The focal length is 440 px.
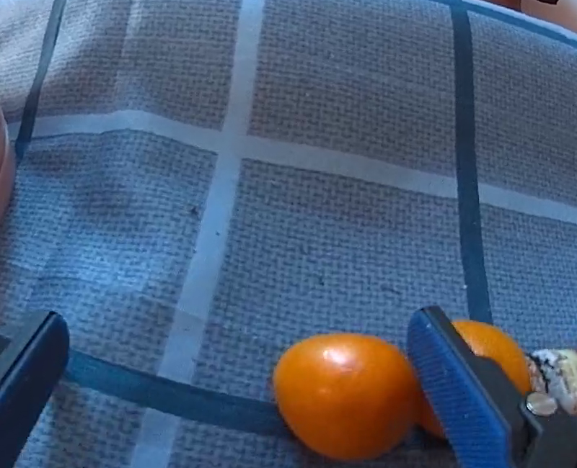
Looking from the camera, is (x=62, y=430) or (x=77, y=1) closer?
(x=62, y=430)

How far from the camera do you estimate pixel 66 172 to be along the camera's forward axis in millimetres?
167

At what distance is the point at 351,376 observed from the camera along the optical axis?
110 mm

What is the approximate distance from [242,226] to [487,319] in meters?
0.10

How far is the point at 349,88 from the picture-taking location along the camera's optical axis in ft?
0.60

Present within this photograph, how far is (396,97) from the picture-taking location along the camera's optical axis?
187 mm

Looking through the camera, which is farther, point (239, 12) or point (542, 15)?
point (542, 15)

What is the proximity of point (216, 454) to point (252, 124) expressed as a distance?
12.7 cm

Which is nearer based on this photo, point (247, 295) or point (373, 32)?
point (247, 295)

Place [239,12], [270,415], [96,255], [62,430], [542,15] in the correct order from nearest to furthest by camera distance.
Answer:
[62,430]
[270,415]
[96,255]
[239,12]
[542,15]

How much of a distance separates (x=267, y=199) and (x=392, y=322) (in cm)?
6.7

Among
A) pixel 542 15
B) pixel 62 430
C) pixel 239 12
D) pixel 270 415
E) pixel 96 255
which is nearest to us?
pixel 62 430

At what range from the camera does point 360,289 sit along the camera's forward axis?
6.20 inches

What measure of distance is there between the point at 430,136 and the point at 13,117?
0.20m

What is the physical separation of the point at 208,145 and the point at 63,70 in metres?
0.09

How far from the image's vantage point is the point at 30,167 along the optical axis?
170 millimetres

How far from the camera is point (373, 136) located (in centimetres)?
18.3

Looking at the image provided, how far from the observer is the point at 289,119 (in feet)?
0.59

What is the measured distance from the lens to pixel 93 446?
102 mm

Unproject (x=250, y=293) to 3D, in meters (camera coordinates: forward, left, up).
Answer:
(0.147, 0.012, -0.020)

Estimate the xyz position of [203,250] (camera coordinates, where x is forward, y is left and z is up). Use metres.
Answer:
(0.151, 0.029, -0.006)

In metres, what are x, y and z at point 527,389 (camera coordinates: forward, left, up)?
(0.107, -0.069, -0.045)

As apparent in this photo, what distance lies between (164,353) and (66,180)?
8.9 cm
